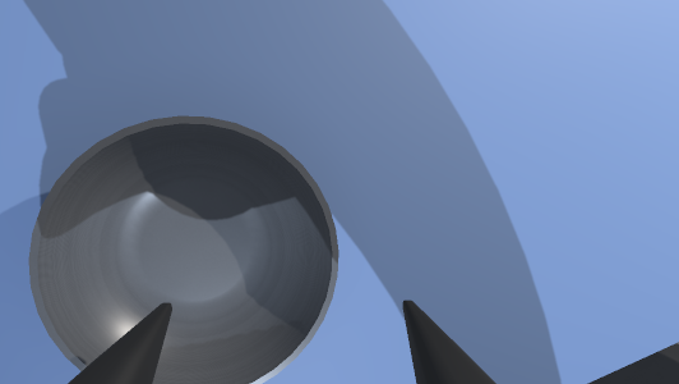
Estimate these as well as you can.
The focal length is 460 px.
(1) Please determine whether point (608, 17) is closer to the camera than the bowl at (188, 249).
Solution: Nope.
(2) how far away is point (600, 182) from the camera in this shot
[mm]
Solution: About 281mm.
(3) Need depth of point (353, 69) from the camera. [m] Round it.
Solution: About 0.23m.
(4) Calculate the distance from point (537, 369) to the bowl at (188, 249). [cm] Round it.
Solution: About 22cm.
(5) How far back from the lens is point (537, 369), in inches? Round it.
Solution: About 11in.
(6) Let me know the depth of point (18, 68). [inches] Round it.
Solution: About 7in.
